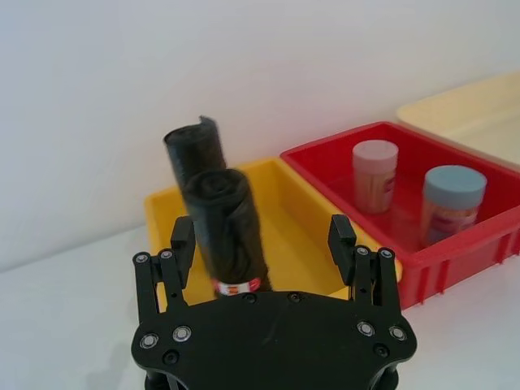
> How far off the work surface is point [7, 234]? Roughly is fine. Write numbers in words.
Two inches
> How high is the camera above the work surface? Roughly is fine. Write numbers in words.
Ten inches
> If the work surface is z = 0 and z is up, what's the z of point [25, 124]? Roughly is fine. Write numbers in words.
Seven inches
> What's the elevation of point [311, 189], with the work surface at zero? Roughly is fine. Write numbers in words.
Three inches
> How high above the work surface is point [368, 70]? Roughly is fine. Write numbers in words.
Five inches
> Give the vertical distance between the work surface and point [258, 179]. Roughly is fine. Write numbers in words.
Two inches
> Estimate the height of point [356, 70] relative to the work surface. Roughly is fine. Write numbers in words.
Five inches
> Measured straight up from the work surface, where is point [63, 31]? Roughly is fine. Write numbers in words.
Ten inches
